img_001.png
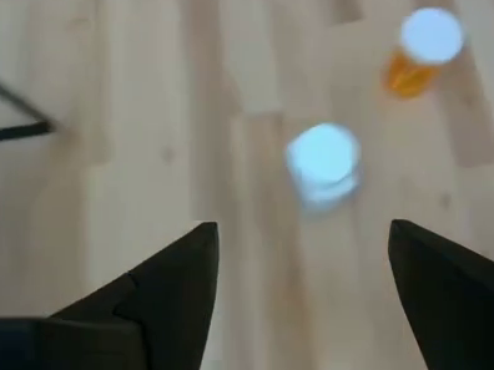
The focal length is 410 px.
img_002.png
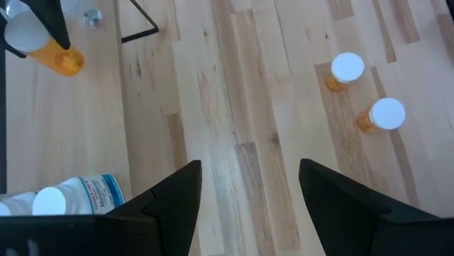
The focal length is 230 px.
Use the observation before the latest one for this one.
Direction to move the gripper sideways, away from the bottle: left.
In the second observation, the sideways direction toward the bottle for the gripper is left.
